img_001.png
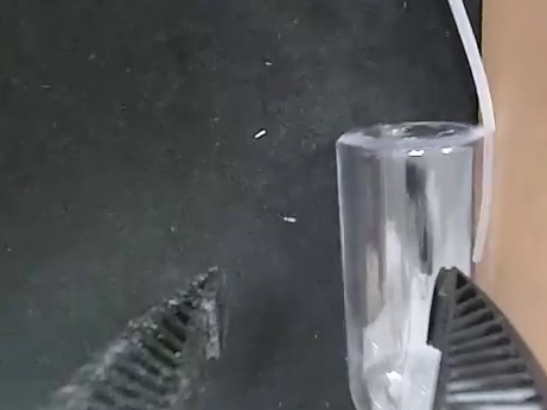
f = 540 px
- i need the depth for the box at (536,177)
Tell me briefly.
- It's 0.138 meters away.
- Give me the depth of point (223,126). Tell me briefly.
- Depth: 0.160 meters.
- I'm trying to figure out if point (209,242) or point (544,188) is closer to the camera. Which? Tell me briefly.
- It's point (544,188).
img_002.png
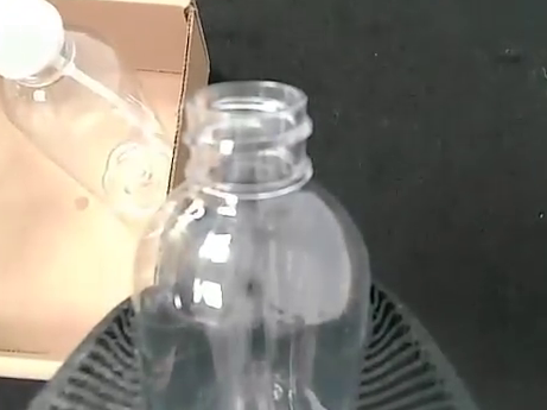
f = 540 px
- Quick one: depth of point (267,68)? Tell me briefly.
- Somewhere near 0.268 meters.
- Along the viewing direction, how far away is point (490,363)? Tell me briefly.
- That's 0.223 meters.
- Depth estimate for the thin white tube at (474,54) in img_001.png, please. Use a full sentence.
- The camera is 0.160 meters from the thin white tube at (474,54) in img_001.png.
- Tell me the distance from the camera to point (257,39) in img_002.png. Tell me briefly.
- Looks like 0.274 meters.
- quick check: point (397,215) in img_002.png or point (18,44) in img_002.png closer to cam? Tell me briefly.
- Point (18,44) in img_002.png is nearer.
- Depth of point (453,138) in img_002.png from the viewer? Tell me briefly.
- Its depth is about 0.252 meters.
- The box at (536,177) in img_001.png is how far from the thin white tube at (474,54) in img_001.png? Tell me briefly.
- approx 0.043 meters
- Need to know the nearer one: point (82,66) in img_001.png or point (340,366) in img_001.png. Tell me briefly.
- Point (82,66) in img_001.png is closer.
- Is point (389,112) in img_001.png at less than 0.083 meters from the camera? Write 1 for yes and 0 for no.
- 0
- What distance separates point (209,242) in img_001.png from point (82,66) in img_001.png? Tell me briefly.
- approx 0.062 meters
